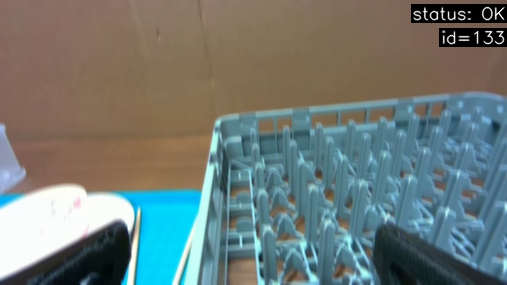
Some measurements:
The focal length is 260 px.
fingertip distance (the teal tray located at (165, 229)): 11.6 in.
